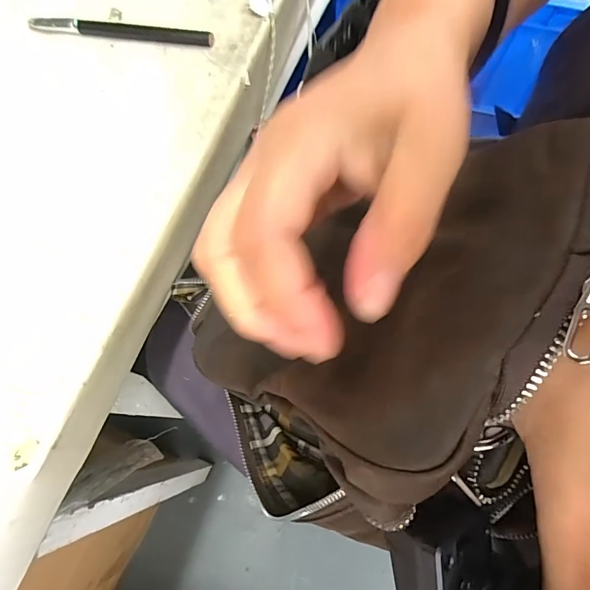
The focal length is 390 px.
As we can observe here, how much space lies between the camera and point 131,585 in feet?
2.763

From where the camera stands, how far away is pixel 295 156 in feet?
0.375

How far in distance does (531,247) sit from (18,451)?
0.265 metres

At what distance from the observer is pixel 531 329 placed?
11.1cm

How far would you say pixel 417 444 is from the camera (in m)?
0.109

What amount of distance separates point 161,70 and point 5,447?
0.296 m

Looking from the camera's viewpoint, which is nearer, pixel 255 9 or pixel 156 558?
pixel 255 9

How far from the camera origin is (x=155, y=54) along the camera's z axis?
12.77 inches

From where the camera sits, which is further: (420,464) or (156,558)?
(156,558)

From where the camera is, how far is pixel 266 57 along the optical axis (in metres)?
0.336

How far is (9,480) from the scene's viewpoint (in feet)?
0.690

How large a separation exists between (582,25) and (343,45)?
0.366 ft

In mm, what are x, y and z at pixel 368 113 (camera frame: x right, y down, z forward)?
(23, -56, 120)

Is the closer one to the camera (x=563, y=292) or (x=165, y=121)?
(x=563, y=292)

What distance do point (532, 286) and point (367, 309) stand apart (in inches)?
1.90

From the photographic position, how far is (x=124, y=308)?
0.831ft

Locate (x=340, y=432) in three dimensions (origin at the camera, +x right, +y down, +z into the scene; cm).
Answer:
(1.5, 4.7, 13.2)

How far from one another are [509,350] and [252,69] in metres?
0.303

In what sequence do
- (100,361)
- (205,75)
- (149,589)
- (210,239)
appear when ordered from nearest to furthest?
1. (210,239)
2. (100,361)
3. (205,75)
4. (149,589)

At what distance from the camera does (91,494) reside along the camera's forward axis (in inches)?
12.97

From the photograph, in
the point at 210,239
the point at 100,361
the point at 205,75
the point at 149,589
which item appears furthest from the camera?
the point at 149,589

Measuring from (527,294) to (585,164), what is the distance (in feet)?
0.186

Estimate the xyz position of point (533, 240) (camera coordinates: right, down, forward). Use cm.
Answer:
(7.6, -1.7, 12.4)
